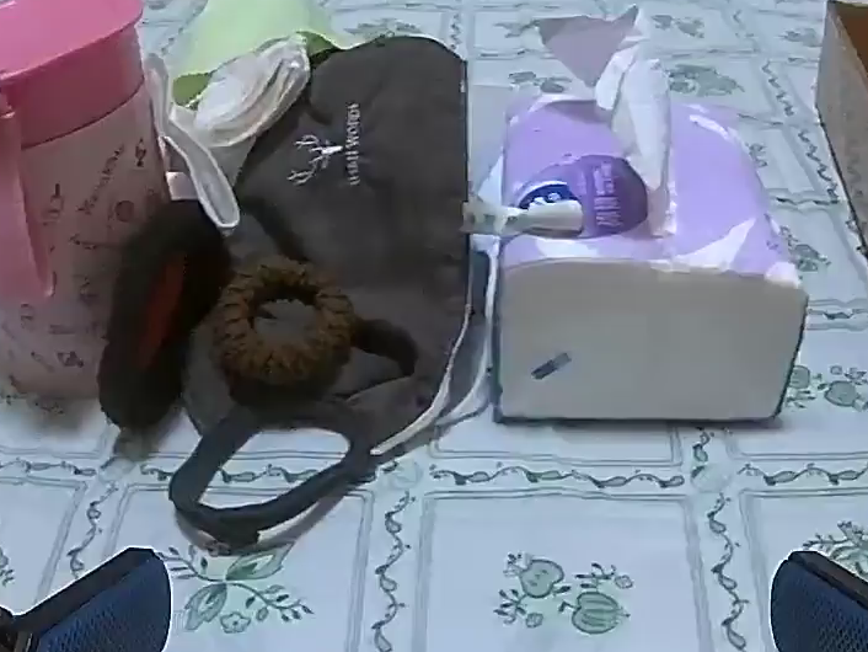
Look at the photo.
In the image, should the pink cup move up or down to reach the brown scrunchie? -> Down.
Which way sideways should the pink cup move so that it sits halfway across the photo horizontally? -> Right.
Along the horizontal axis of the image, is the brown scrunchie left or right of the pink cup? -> Right.
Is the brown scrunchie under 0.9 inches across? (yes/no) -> No.
